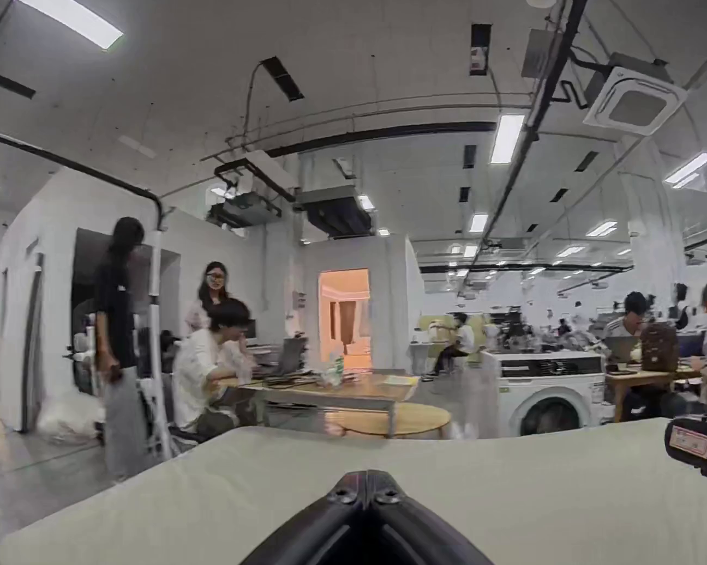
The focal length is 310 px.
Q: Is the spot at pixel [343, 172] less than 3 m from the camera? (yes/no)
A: no
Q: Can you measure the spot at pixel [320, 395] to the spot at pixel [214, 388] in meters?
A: 0.58 m
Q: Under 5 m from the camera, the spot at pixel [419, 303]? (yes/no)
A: no
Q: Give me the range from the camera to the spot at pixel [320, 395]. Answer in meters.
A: 1.23 m
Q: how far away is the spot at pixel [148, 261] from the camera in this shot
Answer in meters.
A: 4.62 m
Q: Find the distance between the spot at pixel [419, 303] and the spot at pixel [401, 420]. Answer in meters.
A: 5.84 m
